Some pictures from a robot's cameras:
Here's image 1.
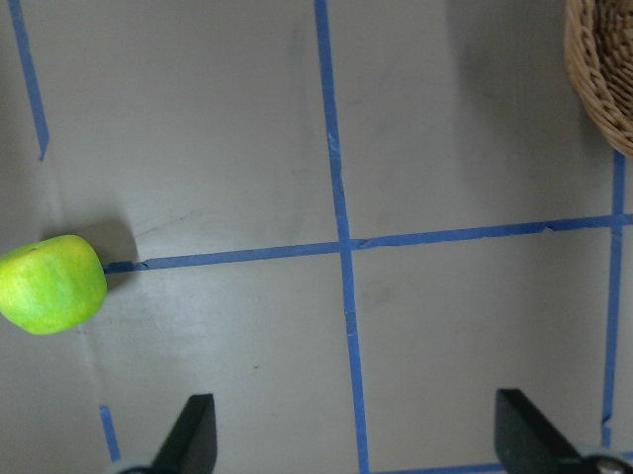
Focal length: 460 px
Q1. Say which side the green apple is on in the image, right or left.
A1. Left.

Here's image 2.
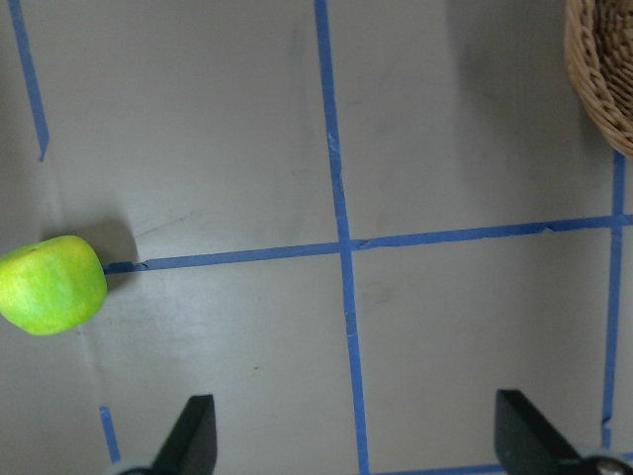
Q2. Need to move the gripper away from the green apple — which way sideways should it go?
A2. Right.

